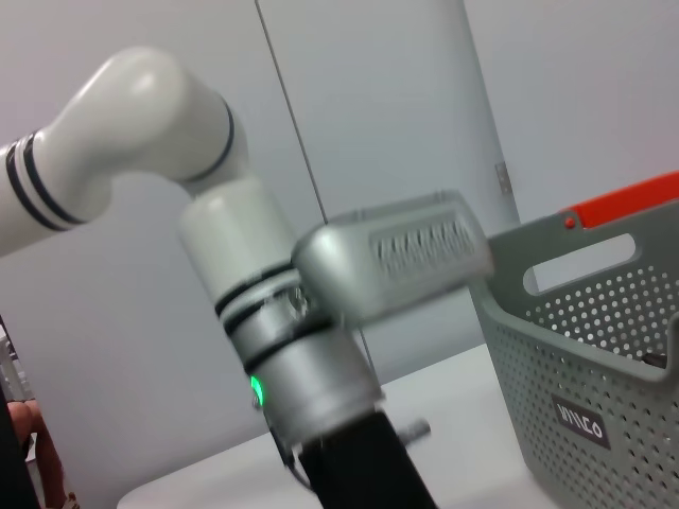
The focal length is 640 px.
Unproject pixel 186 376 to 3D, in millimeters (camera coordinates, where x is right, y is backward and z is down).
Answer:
(-205, -828, 153)

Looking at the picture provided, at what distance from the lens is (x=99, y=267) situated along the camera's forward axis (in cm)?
79.8

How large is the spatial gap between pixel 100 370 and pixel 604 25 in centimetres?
74.0

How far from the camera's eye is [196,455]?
83.3 centimetres

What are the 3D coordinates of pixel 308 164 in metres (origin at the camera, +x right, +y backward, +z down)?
(-0.050, -0.842, -0.122)

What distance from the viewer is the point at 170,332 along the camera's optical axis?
82.0 cm

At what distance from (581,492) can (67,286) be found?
2.064 feet

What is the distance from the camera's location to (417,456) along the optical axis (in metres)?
0.635

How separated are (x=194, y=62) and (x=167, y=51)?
0.114ft

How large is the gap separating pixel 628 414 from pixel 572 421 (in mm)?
69

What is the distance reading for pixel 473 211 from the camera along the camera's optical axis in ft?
2.912

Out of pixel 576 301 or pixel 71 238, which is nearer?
pixel 576 301

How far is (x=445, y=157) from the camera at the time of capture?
0.874 m

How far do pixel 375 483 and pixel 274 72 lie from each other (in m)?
0.597

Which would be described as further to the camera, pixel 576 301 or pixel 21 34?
pixel 21 34

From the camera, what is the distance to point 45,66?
76.7 centimetres

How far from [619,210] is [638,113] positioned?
0.893 ft

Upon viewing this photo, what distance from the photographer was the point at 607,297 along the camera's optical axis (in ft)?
1.904

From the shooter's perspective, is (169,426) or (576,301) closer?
(576,301)

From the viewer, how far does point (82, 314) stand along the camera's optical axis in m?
0.798

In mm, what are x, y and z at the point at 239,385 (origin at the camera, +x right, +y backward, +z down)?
(-140, -842, 167)
